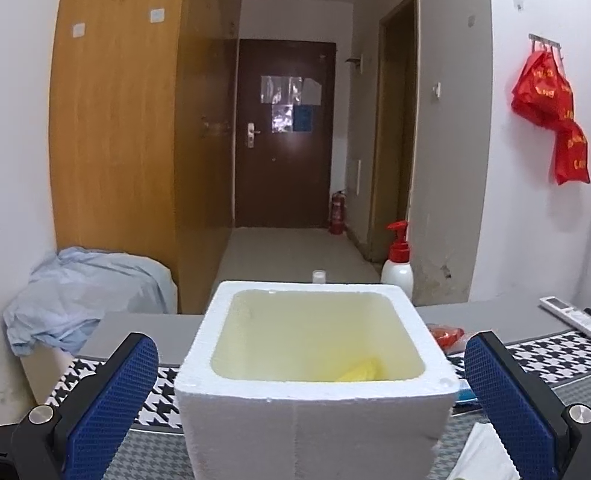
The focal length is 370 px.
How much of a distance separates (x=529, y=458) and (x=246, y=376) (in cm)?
34.2

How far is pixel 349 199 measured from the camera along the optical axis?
3838mm

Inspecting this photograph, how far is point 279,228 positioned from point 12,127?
10.474ft

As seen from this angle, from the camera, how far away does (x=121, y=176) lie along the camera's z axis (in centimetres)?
138.6

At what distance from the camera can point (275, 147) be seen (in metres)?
3.884

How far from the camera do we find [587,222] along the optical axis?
1.492 meters

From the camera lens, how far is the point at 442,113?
1756 millimetres

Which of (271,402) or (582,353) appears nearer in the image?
(271,402)

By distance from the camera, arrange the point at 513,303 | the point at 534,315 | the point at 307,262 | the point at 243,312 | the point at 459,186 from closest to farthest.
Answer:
1. the point at 243,312
2. the point at 534,315
3. the point at 513,303
4. the point at 459,186
5. the point at 307,262

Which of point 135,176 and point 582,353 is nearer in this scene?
point 582,353

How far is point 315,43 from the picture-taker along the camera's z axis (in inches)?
141.45

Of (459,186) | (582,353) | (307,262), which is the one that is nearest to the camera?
(582,353)

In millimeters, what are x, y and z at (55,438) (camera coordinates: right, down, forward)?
(-53, 44, 60)

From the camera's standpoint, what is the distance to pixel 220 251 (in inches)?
119.28

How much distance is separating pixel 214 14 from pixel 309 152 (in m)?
2.124

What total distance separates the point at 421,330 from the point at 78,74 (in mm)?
1585

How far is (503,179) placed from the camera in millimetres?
1389

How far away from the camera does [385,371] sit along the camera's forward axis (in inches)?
12.55

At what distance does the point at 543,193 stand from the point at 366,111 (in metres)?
2.056

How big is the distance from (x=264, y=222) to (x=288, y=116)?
3.890 feet

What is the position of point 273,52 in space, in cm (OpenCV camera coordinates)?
(-25.3, -199.8, 359.6)

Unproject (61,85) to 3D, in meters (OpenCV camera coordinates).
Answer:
(-1.002, -0.640, 1.242)

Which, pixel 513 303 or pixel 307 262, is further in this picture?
pixel 307 262
